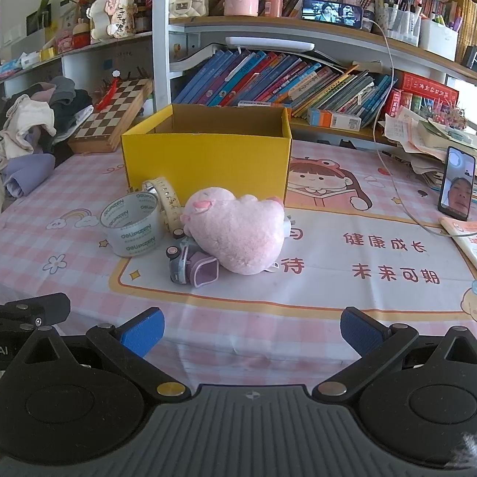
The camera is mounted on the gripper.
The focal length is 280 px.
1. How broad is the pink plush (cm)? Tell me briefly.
About 7.0 cm, judging by the image.
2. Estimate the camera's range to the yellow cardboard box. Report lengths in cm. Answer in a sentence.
I'd estimate 33.8 cm.
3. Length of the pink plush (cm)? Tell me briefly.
10.3 cm.
